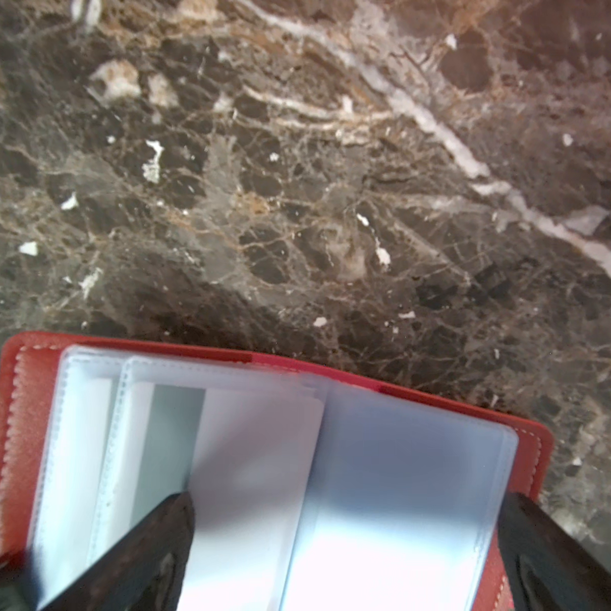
(1) Q: how far are the fingertips from the red card holder located at (5, 544)?
A: 2 in B: 3 in
Solution: B
